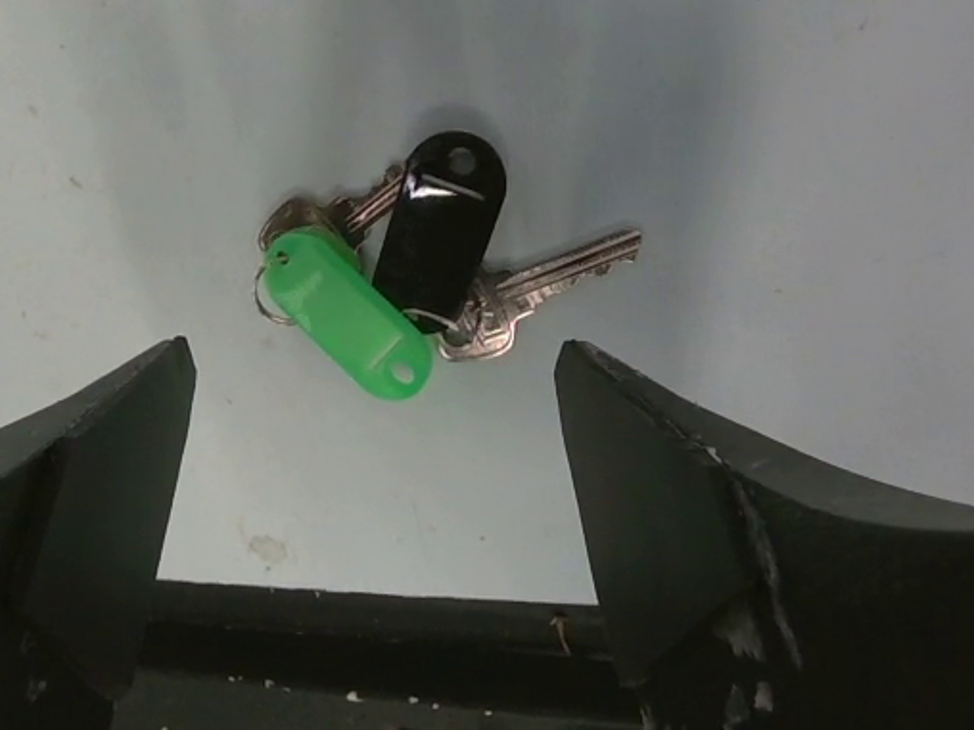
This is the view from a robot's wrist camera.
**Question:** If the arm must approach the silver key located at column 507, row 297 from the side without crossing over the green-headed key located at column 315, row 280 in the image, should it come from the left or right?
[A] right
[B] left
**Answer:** A

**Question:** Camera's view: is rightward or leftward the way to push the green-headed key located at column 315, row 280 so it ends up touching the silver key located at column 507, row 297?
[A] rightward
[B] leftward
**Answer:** A

